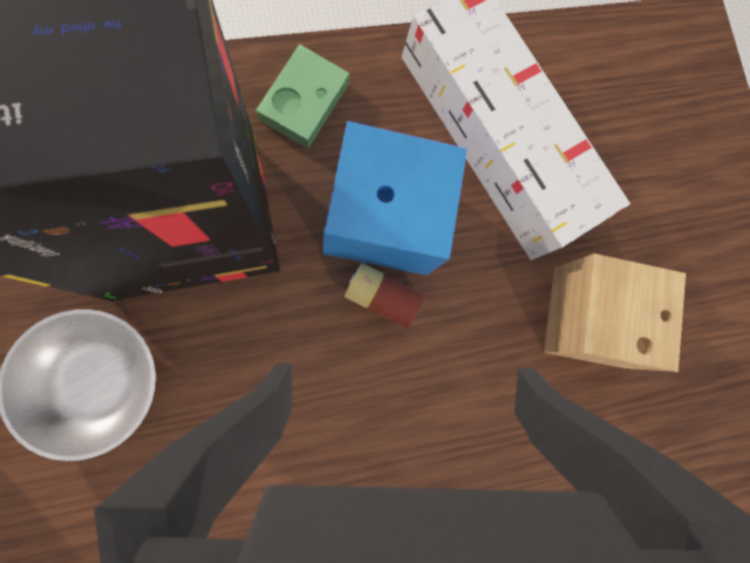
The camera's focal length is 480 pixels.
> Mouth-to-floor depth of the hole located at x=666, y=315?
1.0 cm
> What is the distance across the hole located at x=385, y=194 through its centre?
1.4 cm
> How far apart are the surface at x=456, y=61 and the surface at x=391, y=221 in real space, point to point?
15.8 cm
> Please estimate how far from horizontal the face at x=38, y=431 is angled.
56 deg
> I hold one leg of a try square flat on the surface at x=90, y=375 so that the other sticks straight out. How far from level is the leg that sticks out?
90 deg
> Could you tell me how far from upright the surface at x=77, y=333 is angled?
47 deg
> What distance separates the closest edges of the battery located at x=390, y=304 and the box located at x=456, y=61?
11.0 cm
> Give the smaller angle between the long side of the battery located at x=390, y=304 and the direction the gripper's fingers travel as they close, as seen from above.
25 deg
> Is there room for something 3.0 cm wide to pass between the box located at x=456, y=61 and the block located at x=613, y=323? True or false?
false
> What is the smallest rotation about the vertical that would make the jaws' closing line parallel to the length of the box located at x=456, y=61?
57 deg
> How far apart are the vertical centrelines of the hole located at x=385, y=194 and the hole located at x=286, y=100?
13.0 cm
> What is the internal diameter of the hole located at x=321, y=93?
1.1 cm
